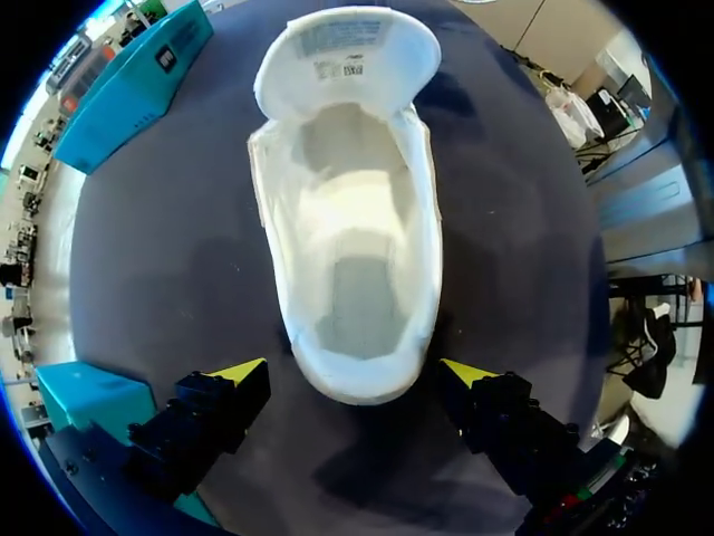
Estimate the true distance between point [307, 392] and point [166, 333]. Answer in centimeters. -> 17.0 cm.
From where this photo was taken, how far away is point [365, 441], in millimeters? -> 182 mm.
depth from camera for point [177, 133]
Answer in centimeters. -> 21.8 cm.
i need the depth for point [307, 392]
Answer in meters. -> 0.187 m.
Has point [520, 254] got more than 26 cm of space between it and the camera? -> No.
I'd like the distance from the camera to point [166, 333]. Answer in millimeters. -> 193 mm.
